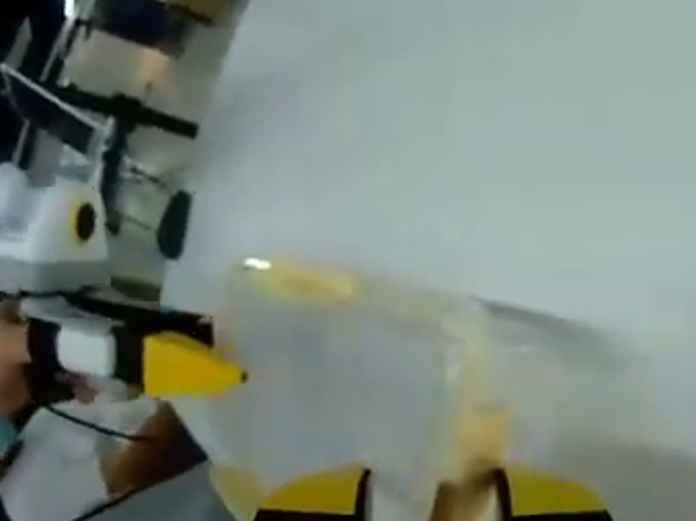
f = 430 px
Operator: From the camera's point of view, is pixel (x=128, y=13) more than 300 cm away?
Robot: Yes.
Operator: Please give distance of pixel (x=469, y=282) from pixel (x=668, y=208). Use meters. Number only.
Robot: 0.098
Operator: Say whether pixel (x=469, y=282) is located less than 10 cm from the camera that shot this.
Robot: No.
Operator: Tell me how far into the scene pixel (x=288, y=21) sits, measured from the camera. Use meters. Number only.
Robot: 0.481
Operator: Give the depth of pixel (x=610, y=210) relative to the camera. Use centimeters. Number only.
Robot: 14.8
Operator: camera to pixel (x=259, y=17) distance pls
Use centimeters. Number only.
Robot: 59.5
